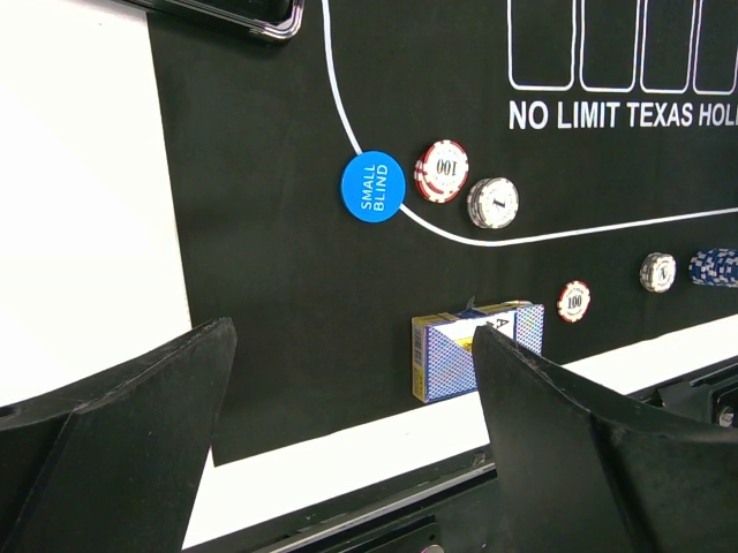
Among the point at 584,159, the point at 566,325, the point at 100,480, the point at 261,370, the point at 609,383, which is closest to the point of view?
the point at 100,480

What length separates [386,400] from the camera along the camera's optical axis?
367 millimetres

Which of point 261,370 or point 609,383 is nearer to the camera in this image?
point 261,370

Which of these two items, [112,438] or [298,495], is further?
[298,495]

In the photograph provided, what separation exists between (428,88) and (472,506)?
37.1 cm

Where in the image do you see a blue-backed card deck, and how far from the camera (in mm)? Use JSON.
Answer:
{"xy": [446, 361], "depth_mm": 355}

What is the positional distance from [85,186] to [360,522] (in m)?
0.324

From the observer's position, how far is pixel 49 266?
0.255m

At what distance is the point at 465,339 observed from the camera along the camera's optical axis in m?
0.360

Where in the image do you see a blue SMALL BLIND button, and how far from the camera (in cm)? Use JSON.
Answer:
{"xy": [373, 186], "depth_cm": 32.2}

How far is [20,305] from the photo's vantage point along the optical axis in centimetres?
25.2

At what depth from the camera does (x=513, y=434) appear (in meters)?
0.109

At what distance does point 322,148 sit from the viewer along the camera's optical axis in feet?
1.009

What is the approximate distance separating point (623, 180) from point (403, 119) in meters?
0.246

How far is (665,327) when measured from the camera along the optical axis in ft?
1.649

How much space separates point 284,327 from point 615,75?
0.368 meters

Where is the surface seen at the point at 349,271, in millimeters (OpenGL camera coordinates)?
(-12, 7, -333)

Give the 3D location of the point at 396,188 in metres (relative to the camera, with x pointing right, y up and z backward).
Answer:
(0.021, 0.068, -0.330)

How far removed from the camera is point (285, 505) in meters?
0.347
